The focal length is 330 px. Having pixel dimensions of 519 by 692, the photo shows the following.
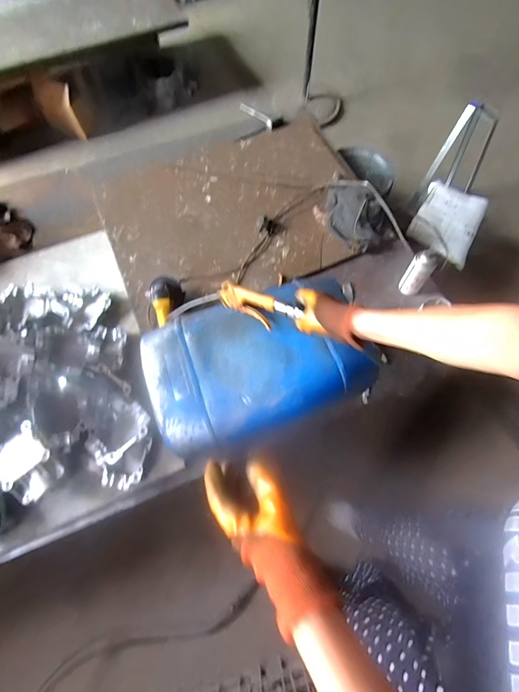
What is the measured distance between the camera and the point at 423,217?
122.0 centimetres

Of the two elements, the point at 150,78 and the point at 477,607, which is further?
the point at 150,78

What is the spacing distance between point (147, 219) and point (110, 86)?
1.082 metres

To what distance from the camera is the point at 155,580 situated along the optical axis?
108.5 cm

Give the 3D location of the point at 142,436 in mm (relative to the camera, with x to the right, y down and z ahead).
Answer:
(-255, 196, 708)

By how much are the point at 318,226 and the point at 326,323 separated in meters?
0.623

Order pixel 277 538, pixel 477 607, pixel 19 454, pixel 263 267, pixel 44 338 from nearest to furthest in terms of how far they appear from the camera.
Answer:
pixel 277 538
pixel 477 607
pixel 19 454
pixel 44 338
pixel 263 267

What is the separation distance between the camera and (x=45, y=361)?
71.7 centimetres

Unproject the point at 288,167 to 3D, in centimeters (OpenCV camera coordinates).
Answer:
(9.9, -61.7, 112.5)

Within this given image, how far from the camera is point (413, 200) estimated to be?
1424mm

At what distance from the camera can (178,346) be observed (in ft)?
2.128

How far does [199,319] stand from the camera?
2.208 feet

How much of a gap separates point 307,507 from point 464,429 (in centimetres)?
70.4

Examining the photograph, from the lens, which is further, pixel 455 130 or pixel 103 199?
pixel 455 130

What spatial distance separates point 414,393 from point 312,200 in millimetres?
873

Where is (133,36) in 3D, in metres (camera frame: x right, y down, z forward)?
(-0.597, -1.466, 1.540)

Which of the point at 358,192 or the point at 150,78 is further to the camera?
the point at 150,78

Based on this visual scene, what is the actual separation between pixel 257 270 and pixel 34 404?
654 millimetres

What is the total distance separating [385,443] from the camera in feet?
4.461

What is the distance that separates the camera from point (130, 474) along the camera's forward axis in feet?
2.429

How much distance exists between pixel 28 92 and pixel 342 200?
178.8 centimetres

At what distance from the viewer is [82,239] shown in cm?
101.5

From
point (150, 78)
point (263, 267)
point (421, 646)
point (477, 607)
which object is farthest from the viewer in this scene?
point (150, 78)
